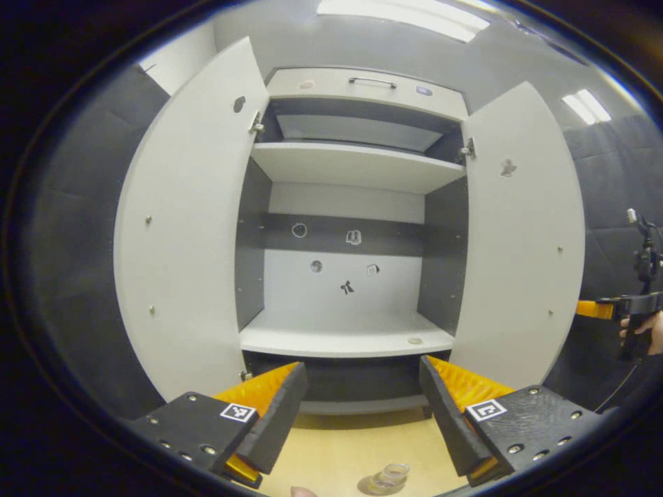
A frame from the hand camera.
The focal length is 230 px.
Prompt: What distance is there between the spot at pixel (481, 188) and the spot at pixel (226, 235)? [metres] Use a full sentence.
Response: In the real scene, the spot at pixel (481, 188) and the spot at pixel (226, 235) are separated by 0.511 metres, point to point.

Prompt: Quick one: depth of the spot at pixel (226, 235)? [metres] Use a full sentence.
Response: The spot at pixel (226, 235) has a depth from the camera of 0.368 metres.

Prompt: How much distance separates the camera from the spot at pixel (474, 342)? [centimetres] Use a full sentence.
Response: The range from the camera to the spot at pixel (474, 342) is 33.1 centimetres.

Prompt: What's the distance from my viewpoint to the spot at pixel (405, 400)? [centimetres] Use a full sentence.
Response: From where the picture was taken, the spot at pixel (405, 400) is about 41.6 centimetres away.

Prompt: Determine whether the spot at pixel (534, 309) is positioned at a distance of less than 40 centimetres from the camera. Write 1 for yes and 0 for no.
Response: 1

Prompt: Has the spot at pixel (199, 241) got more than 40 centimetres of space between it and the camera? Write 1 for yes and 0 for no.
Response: 0

